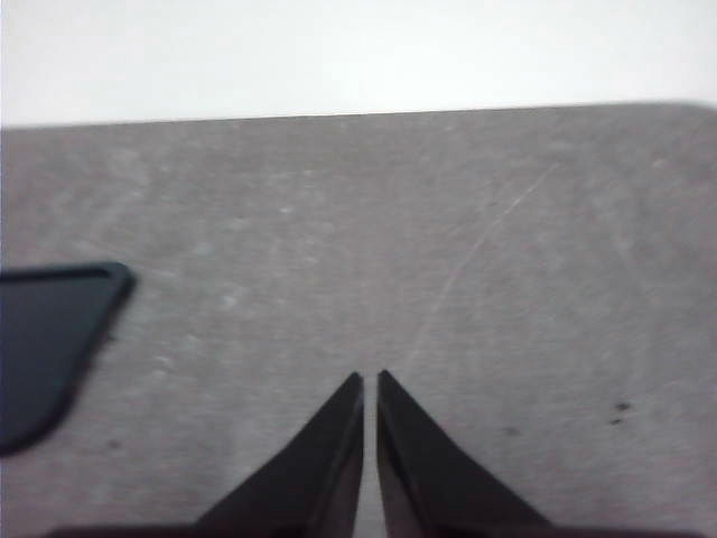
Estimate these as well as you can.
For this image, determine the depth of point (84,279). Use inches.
14.5 inches
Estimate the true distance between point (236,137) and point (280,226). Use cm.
24.9 centimetres
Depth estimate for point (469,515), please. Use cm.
6.8 centimetres
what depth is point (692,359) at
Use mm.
295 millimetres
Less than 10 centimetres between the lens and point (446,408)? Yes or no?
No
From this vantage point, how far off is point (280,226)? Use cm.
44.0 centimetres
